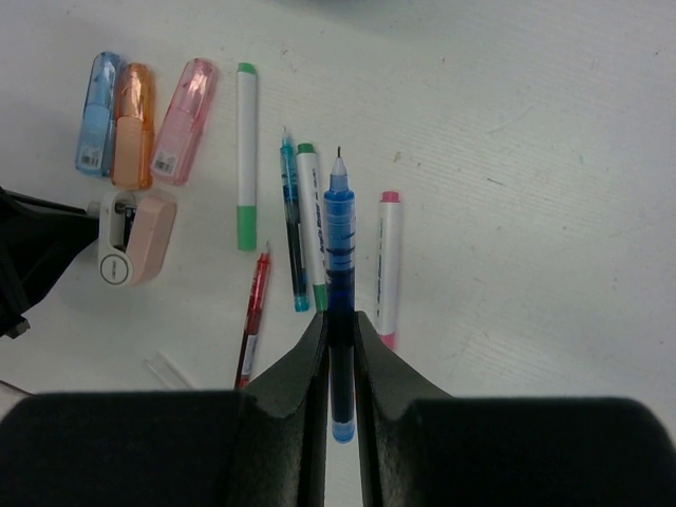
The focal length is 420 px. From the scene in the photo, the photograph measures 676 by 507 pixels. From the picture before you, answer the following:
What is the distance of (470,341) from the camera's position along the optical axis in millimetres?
275

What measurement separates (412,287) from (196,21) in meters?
0.23

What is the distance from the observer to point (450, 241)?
270mm

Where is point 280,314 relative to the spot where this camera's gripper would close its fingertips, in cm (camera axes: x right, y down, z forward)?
(-4.5, 2.0, 14.3)

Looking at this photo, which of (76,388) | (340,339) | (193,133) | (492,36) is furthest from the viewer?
(76,388)

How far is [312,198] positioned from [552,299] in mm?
168

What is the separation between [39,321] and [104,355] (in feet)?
0.20

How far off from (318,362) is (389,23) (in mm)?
240

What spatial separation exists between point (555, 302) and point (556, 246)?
1.42 inches

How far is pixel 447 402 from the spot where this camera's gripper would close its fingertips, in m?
0.12

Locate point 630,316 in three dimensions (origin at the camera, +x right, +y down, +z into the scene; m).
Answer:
(0.179, 0.036, 0.259)

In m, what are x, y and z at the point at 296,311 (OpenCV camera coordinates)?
(-0.034, 0.035, 0.284)

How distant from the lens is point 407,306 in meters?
0.28

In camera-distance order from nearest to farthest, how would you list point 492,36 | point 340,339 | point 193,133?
point 340,339
point 492,36
point 193,133

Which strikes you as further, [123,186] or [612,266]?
[123,186]

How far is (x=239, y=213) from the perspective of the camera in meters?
0.28

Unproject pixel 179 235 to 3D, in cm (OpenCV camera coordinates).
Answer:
(-12.0, -1.8, 29.7)

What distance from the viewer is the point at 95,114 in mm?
282

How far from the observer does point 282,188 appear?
10.90 inches

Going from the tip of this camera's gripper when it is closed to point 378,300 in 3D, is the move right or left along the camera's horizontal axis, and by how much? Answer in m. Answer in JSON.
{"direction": "right", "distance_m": 0.023}

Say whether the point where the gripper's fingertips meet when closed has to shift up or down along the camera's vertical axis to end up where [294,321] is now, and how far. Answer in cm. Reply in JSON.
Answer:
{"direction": "down", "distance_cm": 2.5}

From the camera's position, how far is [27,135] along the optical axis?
30.6cm

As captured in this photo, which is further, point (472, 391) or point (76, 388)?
point (76, 388)

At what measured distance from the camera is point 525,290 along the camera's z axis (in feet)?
0.87

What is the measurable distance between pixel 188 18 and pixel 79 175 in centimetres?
13.8

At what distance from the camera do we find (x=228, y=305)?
29.7 centimetres

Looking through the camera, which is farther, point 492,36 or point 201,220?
point 201,220
